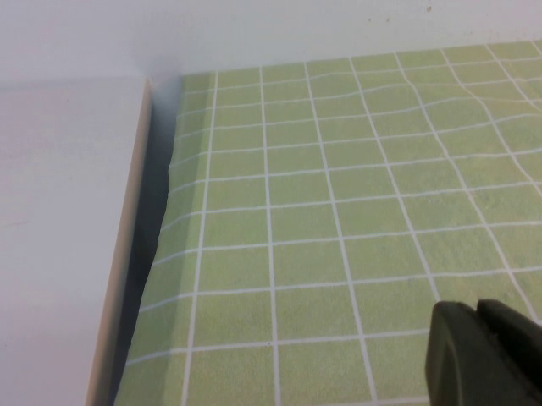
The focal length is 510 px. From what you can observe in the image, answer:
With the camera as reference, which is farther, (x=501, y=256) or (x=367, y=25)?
(x=367, y=25)

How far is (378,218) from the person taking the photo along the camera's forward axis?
386mm

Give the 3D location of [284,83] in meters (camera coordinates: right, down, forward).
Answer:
(0.020, -0.141, 0.568)

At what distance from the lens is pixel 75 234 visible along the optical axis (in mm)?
396

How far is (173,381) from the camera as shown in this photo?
29.1 centimetres

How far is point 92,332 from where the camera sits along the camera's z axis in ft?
1.057

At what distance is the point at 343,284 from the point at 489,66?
1.174 ft

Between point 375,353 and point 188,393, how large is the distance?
0.108 metres

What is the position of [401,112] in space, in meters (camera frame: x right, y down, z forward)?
(0.131, -0.095, 0.501)

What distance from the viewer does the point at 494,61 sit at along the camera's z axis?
567 mm

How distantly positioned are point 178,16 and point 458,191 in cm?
34.8

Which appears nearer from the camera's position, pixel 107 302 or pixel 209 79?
pixel 107 302

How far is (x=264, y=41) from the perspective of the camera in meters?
0.581

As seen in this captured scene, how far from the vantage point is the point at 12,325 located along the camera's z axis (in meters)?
0.332

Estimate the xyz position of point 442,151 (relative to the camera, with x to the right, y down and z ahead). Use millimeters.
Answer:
(152, -51, 446)

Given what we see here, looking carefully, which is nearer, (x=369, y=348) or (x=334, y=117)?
(x=369, y=348)

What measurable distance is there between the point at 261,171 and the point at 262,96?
0.454 feet

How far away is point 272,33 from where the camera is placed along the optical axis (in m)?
0.575

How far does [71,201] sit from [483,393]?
1.329ft

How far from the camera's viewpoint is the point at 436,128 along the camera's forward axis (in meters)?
0.473

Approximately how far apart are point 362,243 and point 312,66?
29.8cm
